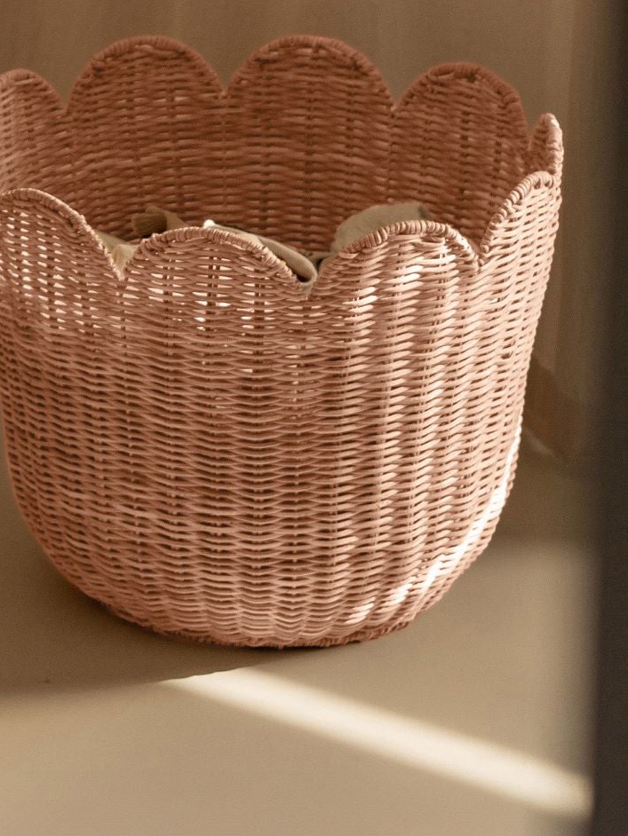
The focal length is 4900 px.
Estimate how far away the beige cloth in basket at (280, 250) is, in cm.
300.1
